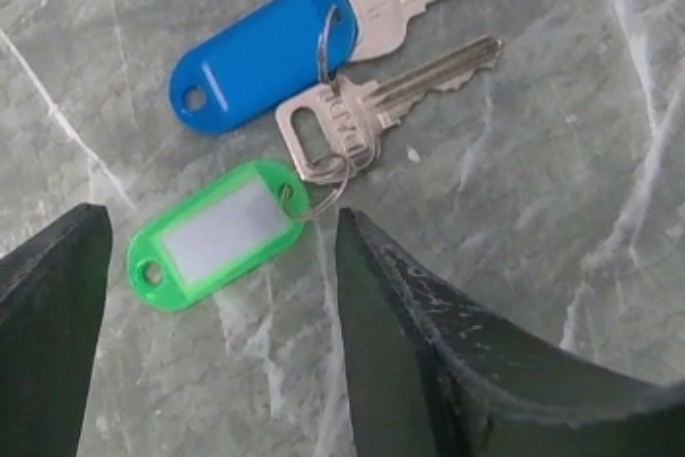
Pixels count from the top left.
Toward which side of the image, left or right, must the green plastic key tag move to be horizontally centred?
A. left
B. right
B. right
With respect to the picture, does the blue-tagged key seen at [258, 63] head down or up to reach the green plastic key tag?
A. up
B. down
B. down
